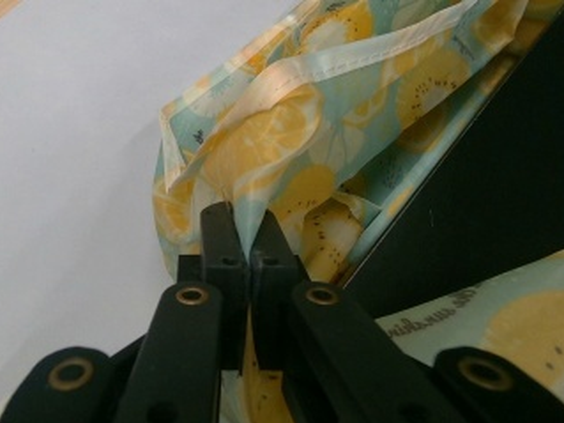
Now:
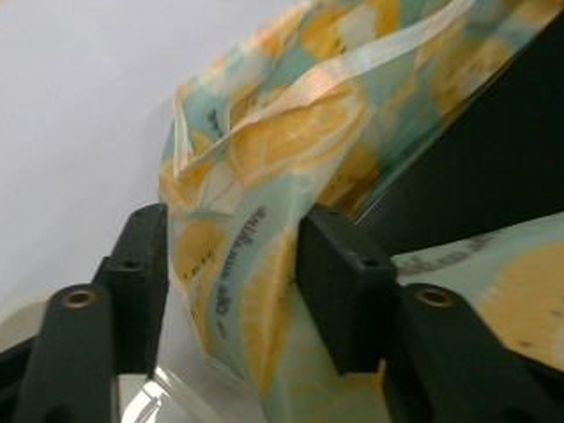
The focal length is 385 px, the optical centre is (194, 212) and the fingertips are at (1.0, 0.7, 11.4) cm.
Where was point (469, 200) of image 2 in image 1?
[452, 261]
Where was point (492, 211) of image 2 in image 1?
[475, 271]
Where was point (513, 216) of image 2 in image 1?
[490, 271]
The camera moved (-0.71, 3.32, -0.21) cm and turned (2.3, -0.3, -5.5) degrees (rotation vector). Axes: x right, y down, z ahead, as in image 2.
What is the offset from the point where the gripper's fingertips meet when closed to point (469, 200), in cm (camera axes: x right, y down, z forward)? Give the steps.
Same point in image 1: (452, 261)
Lens distortion: small
With the camera's turn undone = (452, 261) rotated by (-2.3, 0.3, 5.5) degrees = (450, 302)
Shift in y = 302 − 200 = 102 px
Pixels from centre = 302 − 212 = 90 px
Depth = (focal length × move down − pixels from centre × move ahead) / shift = (385 × 3.32 − 90 × (-0.21)) / 102 = (1278.2 − (-18.9)) / 102 = 1297.1 / 102 = 12.7 cm
Right of the camera = (x − centre x) × depth / focal length = (469 − 194) × 12.7 / 385 = 9.1 cm
Down from the camera = (y − centre y) × depth / focal length = (200 − 212) × 12.7 / 385 = -0.4 cm
From the fingertips = (right, down, depth) − fingertips = (9.1, -0.4, 12.7) − (1.0, 0.7, 11.4) = (8.1, -1.1, 1.3) cm
Would closing now pinch that exact spot? no
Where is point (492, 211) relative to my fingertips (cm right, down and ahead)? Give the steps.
Same point in image 1: (475, 271)
Lens distortion: small
With the camera's turn undone = (475, 271) rotated by (-2.3, 0.3, 5.5) degrees = (473, 314)
Shift in y = 314 − 211 = 103 px
Pixels from centre = 314 − 212 = 102 px
Depth = (focal length × move down − pixels from centre × move ahead) / shift = (385 × 3.32 − 102 × (-0.21)) / 103 = (1278.2 − (-21.42)) / 103 = 1299.62 / 103 = 12.6 cm
Right of the camera ≈ 9.9 cm
Down from the camera ≈ 0.0 cm
From the fingertips = (right, down, depth) − fingertips = (9.9, 0.0, 12.6) − (1.0, 0.7, 11.4) = (8.9, -0.7, 1.2) cm
Would closing now pinch that exact spot? no
